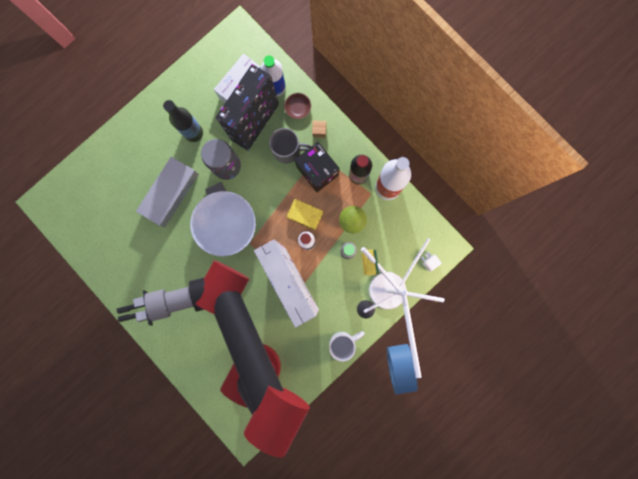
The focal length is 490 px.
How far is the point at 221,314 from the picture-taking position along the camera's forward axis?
115.7cm

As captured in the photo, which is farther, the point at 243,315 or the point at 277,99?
the point at 277,99

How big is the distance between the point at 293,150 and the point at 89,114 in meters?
1.22

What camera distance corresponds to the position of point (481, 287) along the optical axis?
6.858 ft

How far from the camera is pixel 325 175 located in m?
1.37

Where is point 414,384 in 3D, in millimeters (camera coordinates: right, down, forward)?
(214, 322, 1103)

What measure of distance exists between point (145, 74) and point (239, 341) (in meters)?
1.57

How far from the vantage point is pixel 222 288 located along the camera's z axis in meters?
1.18

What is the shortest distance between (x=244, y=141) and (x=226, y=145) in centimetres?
7.5

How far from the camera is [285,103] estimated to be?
4.834ft

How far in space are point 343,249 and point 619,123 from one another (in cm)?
155.3

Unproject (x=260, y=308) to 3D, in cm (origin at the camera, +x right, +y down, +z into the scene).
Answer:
(-17.2, 20.1, 144.3)

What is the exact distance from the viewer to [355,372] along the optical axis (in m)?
2.07

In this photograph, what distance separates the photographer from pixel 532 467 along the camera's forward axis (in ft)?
6.64

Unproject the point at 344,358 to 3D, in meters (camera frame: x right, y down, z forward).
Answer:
(0.071, 0.329, 1.367)

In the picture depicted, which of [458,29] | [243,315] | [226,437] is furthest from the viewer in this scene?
[458,29]

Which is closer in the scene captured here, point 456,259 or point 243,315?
point 243,315

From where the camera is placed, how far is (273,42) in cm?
151.2

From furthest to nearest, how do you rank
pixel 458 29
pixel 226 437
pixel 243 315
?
pixel 458 29, pixel 226 437, pixel 243 315

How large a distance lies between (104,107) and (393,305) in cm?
160.3

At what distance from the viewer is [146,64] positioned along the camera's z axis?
2.21 m

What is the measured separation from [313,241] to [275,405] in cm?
48.4
